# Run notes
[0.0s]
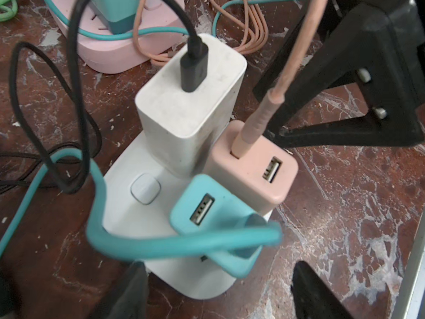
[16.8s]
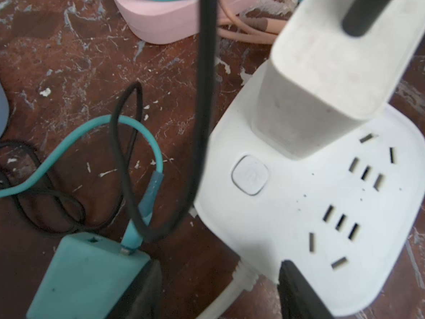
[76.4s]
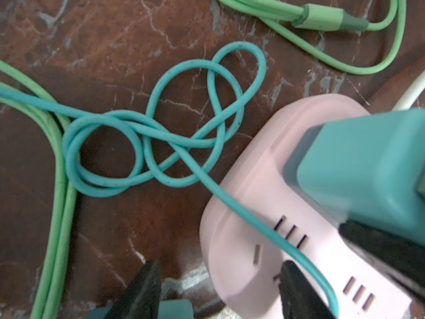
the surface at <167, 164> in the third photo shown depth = 11.6cm.
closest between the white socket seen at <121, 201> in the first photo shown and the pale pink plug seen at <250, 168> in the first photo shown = The pale pink plug.
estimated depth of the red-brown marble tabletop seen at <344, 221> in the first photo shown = 19.3cm.
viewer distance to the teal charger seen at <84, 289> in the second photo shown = 11.3cm.
